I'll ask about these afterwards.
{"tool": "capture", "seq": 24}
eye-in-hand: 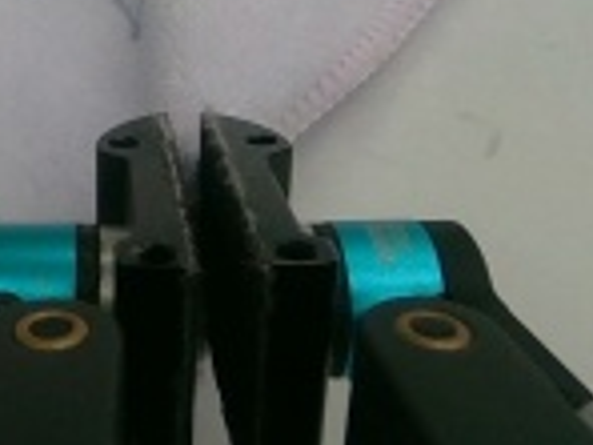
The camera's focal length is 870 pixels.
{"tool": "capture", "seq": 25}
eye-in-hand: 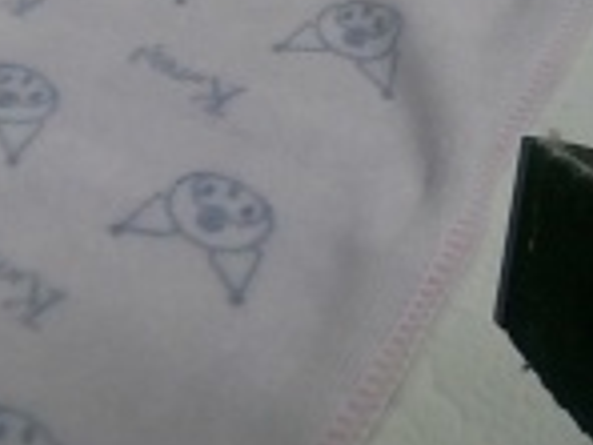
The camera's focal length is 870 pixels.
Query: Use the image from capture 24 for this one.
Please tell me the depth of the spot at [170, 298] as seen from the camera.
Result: 7.7 centimetres.
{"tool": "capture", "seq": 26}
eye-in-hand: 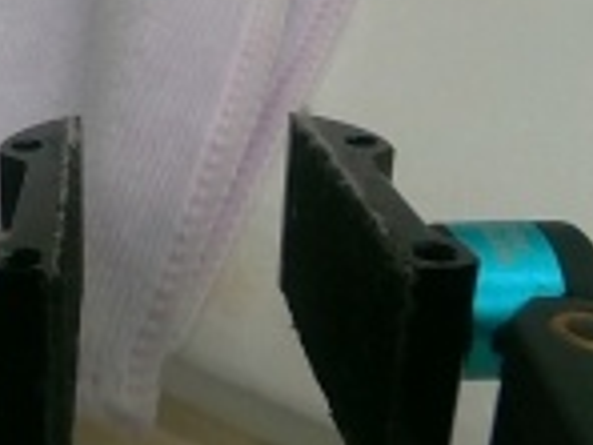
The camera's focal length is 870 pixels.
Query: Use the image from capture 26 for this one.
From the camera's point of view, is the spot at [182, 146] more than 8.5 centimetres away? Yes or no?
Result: Yes.
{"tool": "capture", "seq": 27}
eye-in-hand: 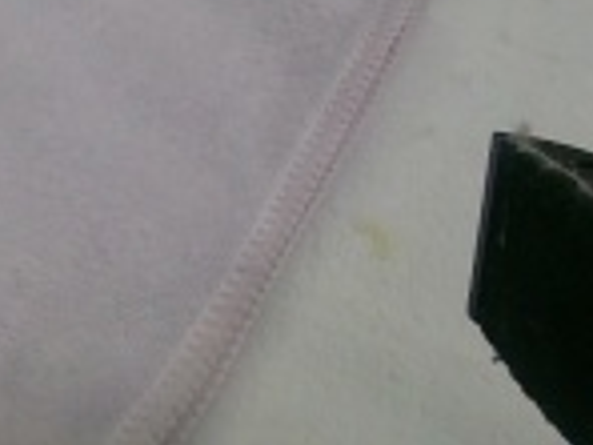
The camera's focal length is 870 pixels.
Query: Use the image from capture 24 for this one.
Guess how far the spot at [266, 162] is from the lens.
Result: 9.3 centimetres.
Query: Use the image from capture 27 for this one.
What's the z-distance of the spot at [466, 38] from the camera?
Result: 22.4 centimetres.
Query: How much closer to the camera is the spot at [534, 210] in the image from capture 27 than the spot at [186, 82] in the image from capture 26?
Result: 4.8 centimetres.
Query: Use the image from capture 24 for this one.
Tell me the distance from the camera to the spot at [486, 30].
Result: 15.3 centimetres.
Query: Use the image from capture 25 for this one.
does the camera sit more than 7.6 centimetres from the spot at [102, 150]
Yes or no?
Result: Yes.
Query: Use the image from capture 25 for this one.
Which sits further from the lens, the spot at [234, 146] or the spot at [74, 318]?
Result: The spot at [234, 146].
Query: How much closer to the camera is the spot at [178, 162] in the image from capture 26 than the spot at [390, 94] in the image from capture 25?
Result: 6.2 centimetres.
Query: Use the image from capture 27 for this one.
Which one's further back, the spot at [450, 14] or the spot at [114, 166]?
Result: The spot at [450, 14].
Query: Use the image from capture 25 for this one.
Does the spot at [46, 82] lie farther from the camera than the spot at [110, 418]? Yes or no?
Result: Yes.
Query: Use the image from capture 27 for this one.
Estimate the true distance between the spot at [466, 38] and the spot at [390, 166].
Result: 5.0 centimetres.
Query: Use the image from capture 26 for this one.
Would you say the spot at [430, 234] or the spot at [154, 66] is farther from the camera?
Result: The spot at [154, 66].
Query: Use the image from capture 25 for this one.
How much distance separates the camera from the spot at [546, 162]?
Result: 10.0 centimetres.
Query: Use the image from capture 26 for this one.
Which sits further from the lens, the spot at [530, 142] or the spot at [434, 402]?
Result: The spot at [530, 142].
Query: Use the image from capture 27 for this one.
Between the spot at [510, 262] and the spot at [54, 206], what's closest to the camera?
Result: The spot at [510, 262].
